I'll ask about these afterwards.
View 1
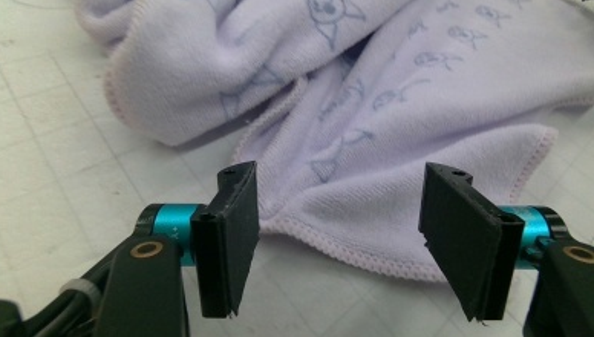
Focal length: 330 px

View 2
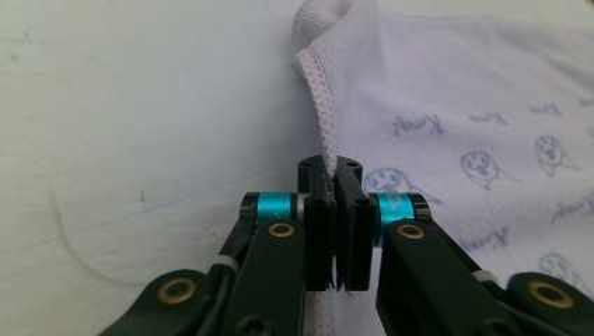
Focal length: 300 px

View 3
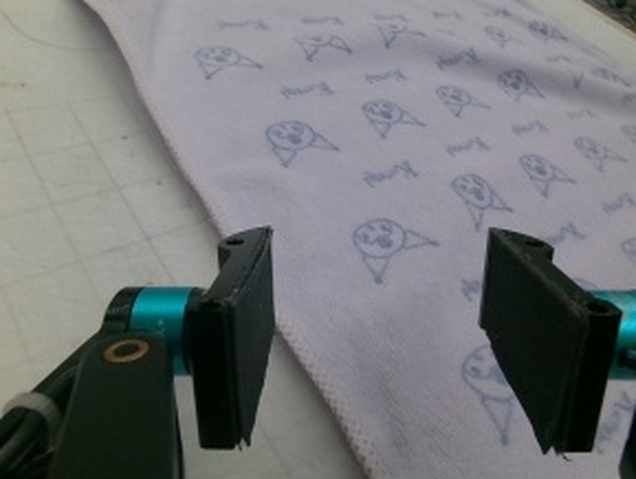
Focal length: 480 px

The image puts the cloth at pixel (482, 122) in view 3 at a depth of 24.9 centimeters.
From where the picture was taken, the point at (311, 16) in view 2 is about 15.1 centimeters away.
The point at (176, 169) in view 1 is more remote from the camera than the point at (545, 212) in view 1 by 5.0 centimeters.
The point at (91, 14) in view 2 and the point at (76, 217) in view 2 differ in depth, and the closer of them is the point at (76, 217) in view 2.
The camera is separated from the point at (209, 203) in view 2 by 10.0 centimeters.
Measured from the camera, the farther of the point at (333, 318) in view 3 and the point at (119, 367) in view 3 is the point at (333, 318) in view 3.
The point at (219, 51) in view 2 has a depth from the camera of 13.5 centimeters.
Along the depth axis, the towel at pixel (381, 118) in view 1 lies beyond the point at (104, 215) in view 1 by 2.5 centimeters.
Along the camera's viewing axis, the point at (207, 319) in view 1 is 9.7 centimeters out.
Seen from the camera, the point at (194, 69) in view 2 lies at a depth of 12.6 centimeters.
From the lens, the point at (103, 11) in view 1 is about 15.1 centimeters away.
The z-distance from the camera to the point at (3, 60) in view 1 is 14.7 centimeters.
